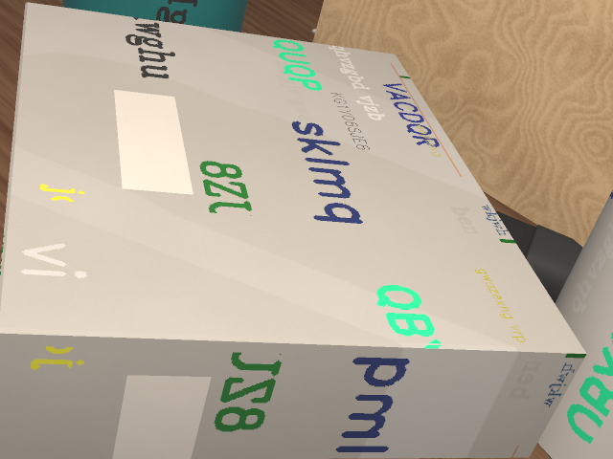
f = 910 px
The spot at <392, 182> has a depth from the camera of 0.27 meters.
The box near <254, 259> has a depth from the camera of 0.23 meters.
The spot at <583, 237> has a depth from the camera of 0.34 meters.
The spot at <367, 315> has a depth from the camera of 0.22 meters.
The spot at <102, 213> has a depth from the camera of 0.23 meters.
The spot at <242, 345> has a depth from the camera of 0.20 meters.
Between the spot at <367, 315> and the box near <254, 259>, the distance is 0.03 meters.
